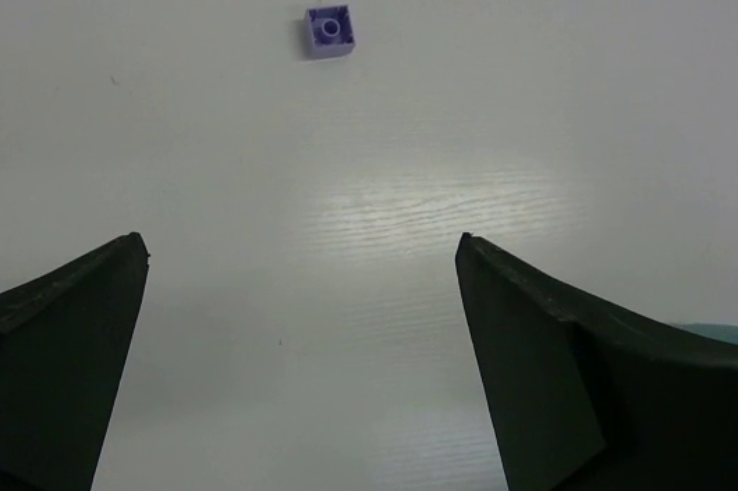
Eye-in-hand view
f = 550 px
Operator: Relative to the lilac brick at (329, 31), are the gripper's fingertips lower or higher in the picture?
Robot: lower
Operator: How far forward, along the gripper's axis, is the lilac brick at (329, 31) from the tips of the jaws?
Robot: about 26.4 cm
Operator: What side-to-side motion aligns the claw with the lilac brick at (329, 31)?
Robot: right: 1.3 cm
